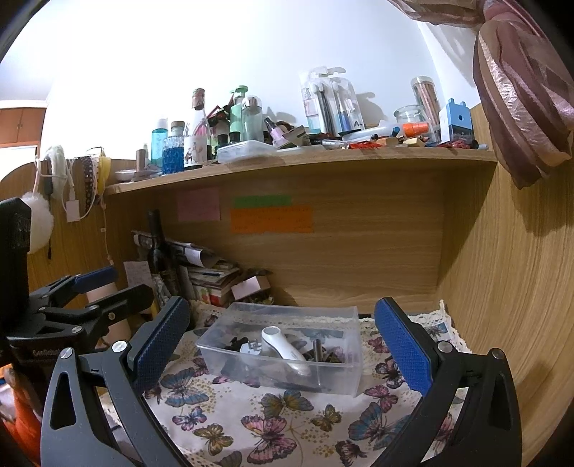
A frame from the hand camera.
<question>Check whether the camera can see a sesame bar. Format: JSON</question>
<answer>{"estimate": false}</answer>
<question>Now find how far the surface at (352,286) is from the surface at (293,263). [inches] Roughly is fine. Format: JSON</question>
<answer>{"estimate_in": 6}</answer>
<question>Which lies at a shorter distance from the camera: the surface at (422,195) or the surface at (162,318)? Format: JSON</question>
<answer>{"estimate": "surface at (162,318)"}</answer>
<question>How far from the butterfly-print cloth @ (273,428) is the surface at (329,126)? [inches] Roughly is fine. Format: JSON</question>
<answer>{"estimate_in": 21}</answer>
